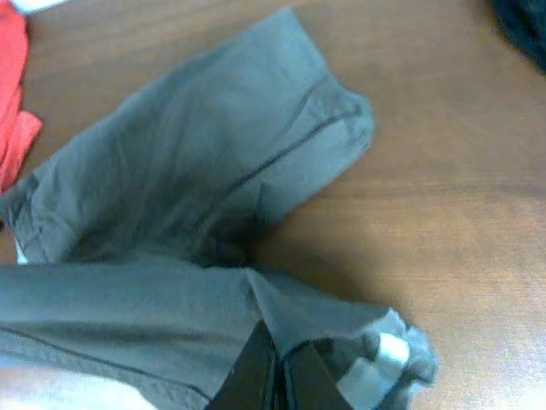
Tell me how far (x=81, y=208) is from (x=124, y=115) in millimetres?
143

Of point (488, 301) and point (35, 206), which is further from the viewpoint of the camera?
point (35, 206)

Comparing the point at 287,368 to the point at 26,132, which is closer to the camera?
the point at 287,368

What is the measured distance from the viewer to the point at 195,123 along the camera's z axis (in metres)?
0.482

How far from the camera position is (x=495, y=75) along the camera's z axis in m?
0.358

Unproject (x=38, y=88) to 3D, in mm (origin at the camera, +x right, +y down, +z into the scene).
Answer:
(-396, -197, 623)

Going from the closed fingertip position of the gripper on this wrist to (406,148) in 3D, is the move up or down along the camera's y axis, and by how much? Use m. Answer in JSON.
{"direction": "up", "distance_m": 0.092}

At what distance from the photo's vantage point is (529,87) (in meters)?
0.345

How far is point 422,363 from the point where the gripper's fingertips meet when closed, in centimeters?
27.5

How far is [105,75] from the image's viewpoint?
0.569m

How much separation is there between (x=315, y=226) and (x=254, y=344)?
1.046 ft

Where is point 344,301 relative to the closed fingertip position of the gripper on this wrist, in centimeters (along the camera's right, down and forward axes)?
(6.9, 6.0, 26.7)

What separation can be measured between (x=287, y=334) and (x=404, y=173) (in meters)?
0.321

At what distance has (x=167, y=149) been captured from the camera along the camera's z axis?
1.604 feet

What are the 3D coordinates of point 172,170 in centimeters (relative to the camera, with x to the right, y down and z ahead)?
(-12.9, -4.5, 47.6)

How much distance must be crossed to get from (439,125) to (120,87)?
0.446 meters

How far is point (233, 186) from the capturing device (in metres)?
0.434

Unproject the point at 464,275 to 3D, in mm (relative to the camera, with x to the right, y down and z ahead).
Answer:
(173, 63, 329)

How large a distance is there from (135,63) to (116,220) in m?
0.241

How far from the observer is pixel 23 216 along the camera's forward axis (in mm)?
539

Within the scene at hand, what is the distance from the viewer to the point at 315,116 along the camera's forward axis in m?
0.421

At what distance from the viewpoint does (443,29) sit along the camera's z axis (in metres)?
0.389

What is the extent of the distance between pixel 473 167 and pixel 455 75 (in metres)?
0.101

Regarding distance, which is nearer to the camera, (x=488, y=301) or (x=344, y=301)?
(x=488, y=301)

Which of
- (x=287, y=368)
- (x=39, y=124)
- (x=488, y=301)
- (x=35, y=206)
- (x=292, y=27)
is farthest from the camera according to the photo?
(x=39, y=124)

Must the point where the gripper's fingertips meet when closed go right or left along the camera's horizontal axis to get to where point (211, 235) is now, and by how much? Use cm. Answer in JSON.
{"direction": "left", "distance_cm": 7.1}

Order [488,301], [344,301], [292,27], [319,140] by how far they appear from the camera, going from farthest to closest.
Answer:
[292,27] → [319,140] → [344,301] → [488,301]
